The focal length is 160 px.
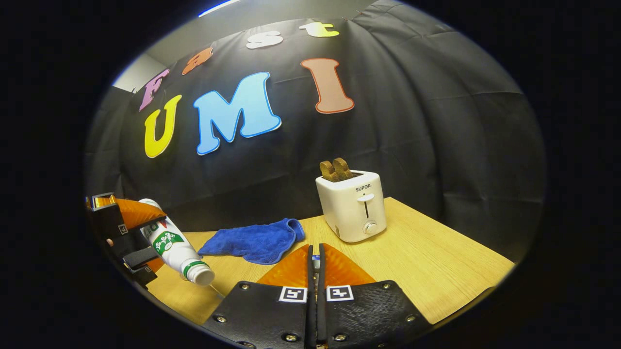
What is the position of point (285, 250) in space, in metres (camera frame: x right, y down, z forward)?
(-0.064, 0.201, 0.339)

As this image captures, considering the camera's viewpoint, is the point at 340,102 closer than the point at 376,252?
No

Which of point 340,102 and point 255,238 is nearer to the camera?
point 255,238

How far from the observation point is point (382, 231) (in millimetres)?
349

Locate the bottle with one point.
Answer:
(175, 248)

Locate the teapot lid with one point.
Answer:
(316, 263)

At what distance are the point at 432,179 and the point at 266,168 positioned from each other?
2.060 ft

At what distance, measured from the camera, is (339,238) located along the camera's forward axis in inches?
14.83

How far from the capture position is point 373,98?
0.551m

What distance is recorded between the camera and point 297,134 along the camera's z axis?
1.751 feet

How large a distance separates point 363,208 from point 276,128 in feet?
1.367

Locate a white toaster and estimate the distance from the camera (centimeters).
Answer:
[351,206], 31.3 centimeters

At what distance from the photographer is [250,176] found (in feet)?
1.735

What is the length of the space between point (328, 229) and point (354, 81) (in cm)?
69.3

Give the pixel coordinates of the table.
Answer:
(427, 271)

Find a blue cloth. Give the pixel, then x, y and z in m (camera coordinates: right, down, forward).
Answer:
(254, 240), at (-0.164, 0.205, 0.401)

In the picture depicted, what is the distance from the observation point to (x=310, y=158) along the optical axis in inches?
21.93

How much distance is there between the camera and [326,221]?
508mm

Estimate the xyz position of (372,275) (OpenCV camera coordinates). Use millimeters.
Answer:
(111, 198, 211)

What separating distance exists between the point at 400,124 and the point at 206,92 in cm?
84.5

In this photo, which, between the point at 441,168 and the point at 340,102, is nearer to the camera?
the point at 441,168

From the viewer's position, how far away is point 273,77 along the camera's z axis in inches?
19.48
